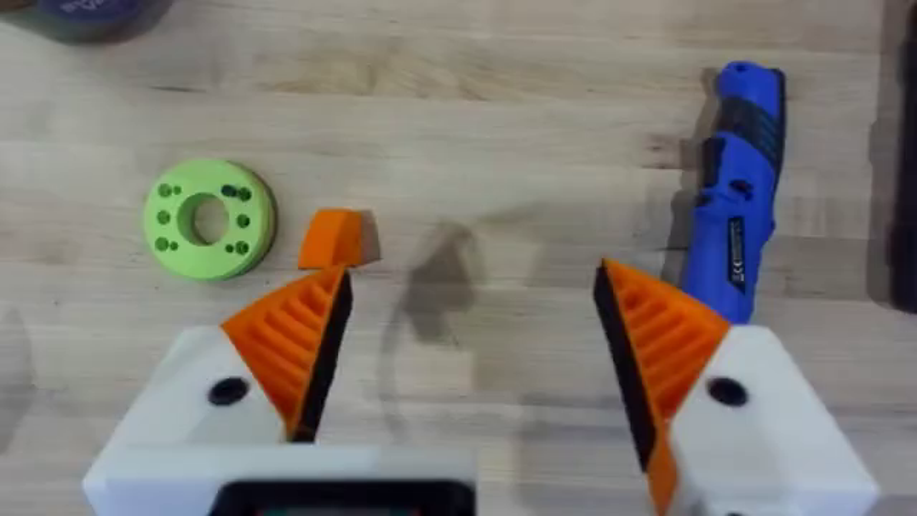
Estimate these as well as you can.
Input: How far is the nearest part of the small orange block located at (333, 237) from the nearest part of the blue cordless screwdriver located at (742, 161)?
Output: 217 millimeters
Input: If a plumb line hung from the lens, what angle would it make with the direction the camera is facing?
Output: 2 degrees
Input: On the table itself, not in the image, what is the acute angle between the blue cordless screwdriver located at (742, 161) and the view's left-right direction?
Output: 80 degrees
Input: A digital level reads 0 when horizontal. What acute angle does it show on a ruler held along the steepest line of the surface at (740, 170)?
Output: 17 degrees
